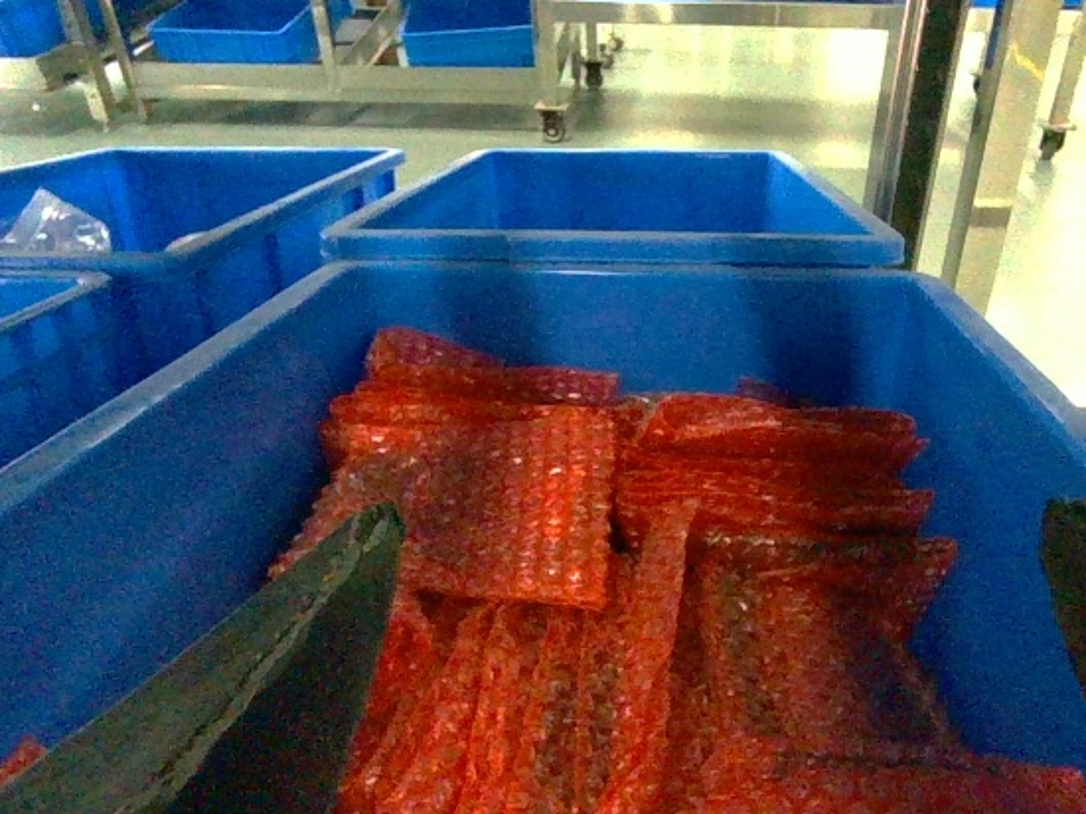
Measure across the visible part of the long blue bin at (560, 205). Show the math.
Actual size: about 35.3 cm
Edges: (380, 202), (868, 211)
Size in pixels = sqrt((868 - 380)^2 + (211 - 202)^2) = 488 px
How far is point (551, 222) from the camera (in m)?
0.907
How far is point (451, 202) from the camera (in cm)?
71.3
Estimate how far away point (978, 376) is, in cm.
34.5
